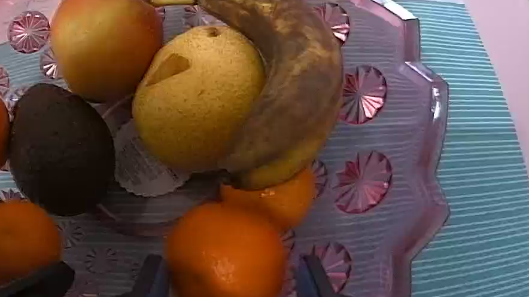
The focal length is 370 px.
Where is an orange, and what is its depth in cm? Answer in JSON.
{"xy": [225, 255], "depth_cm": 11.7}
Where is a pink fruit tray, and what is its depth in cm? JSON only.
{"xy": [378, 210], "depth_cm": 13.1}
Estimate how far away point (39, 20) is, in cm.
19.8
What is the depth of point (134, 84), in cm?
17.8
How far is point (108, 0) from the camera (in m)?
0.154
